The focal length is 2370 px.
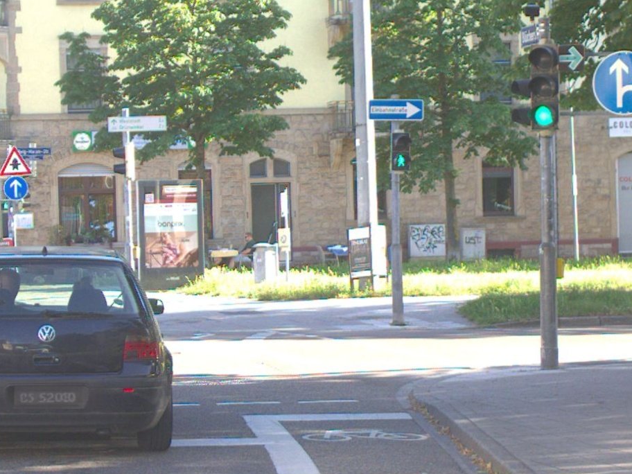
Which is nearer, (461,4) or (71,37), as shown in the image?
(461,4)

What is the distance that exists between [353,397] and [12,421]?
5.99 meters

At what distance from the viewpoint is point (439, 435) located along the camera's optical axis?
1713 centimetres

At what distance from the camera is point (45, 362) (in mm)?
14798

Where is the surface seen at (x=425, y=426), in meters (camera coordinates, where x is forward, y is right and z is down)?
(17.86, 0.82, 1.41)

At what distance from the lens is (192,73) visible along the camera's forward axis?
6059cm

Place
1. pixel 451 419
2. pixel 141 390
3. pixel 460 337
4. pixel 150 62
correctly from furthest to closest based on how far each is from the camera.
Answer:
pixel 150 62
pixel 460 337
pixel 451 419
pixel 141 390

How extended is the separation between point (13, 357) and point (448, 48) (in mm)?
47510

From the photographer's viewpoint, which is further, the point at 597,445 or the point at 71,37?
the point at 71,37

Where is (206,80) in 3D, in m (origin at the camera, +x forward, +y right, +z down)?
(63.10, -2.89, -4.12)

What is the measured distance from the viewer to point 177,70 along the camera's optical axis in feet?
199

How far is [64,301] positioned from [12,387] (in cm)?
65

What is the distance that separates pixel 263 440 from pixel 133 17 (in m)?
44.7

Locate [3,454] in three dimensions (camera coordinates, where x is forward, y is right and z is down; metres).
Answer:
(15.78, -2.09, 1.44)

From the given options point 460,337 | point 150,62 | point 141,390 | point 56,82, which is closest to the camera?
point 141,390

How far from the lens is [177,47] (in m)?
59.6

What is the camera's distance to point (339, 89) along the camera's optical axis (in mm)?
74997

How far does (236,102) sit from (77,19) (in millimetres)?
13936

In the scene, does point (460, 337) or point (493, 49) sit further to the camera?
point (493, 49)

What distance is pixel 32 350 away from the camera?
14.8 metres

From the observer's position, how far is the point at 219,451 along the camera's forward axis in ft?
52.2

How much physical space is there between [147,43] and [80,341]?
149ft

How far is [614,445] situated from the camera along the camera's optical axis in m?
15.2
